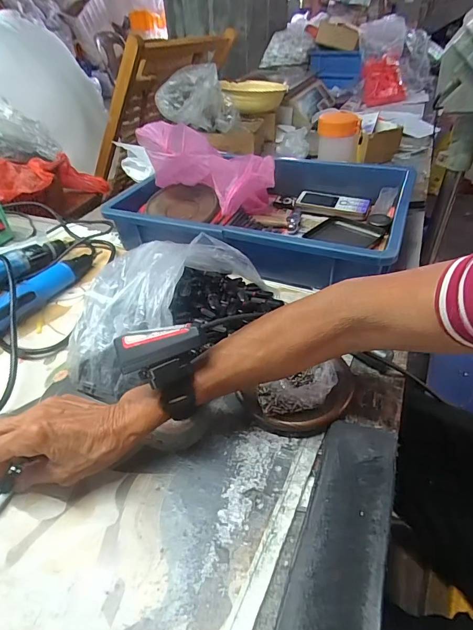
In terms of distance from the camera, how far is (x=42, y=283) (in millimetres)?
537

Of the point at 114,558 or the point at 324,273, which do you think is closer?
the point at 114,558

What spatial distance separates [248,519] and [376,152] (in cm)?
78.0

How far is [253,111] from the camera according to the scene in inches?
37.15

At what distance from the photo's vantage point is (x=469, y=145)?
0.724 meters

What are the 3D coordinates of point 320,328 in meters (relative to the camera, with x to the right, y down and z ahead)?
(0.064, 0.010, 0.290)

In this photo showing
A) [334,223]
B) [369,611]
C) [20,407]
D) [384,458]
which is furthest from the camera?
[334,223]

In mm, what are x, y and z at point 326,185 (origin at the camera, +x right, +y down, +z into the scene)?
(160, -230, 677)

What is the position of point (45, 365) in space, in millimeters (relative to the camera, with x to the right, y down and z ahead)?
(-222, 59, 442)

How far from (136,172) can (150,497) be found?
645 millimetres

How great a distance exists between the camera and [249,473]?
0.328 m

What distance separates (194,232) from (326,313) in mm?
287

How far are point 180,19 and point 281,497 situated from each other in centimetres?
166.0

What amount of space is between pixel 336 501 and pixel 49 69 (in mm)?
1598

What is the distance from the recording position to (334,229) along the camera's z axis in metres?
0.619

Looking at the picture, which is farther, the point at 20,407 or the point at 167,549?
the point at 20,407

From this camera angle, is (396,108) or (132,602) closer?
(132,602)

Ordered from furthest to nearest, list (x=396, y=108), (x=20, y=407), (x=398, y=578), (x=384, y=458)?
(x=396, y=108), (x=398, y=578), (x=20, y=407), (x=384, y=458)

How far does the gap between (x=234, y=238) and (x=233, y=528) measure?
33.5cm

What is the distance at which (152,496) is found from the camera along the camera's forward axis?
316 millimetres

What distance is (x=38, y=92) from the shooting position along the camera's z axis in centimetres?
134.3

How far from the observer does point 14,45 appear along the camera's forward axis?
4.123ft

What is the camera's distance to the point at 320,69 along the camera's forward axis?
1.290m
